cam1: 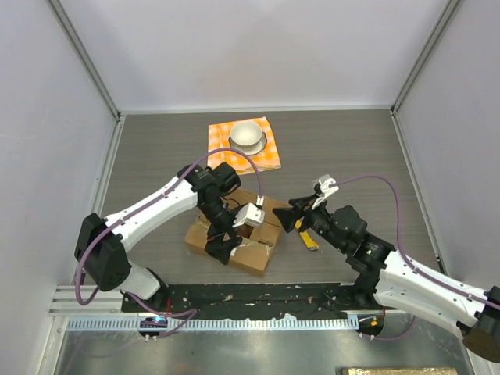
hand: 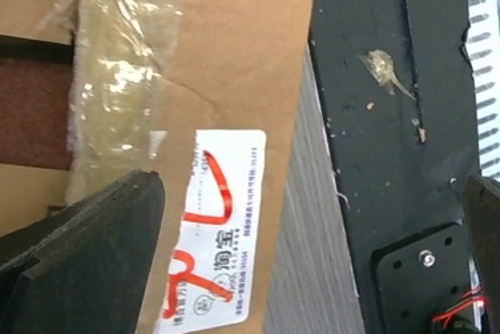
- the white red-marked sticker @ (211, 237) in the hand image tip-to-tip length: 7.5 cm.
